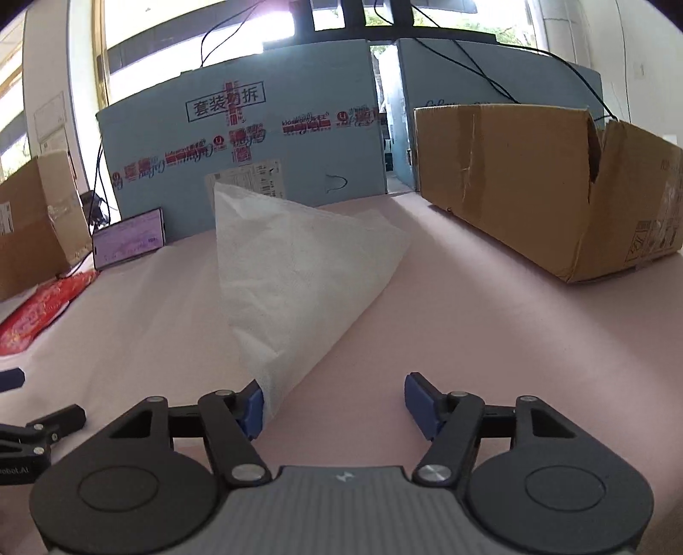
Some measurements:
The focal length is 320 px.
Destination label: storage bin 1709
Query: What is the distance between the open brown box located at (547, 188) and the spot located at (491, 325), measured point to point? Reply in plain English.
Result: The vector from the open brown box located at (547, 188) to the spot located at (491, 325) has a length of 12.0cm.
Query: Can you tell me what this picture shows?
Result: A gripper with two blue-tipped fingers reaches over a pale pink surface where a white sheet of tissue stands up, with cardboard boxes and a lit screen behind it.
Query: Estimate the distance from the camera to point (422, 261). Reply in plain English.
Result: In camera coordinates, point (422, 261) has a depth of 31.4cm.
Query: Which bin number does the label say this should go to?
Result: Bin 1709
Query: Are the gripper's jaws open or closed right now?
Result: The gripper is open.
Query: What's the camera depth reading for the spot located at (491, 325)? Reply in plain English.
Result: The estimated depth of the spot located at (491, 325) from the camera is 21.8cm.
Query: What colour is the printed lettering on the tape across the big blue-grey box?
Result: Red
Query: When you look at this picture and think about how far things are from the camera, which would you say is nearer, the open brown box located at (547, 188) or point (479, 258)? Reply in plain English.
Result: From the camera's viewpoint, the closer of the open brown box located at (547, 188) and point (479, 258) is the open brown box located at (547, 188).
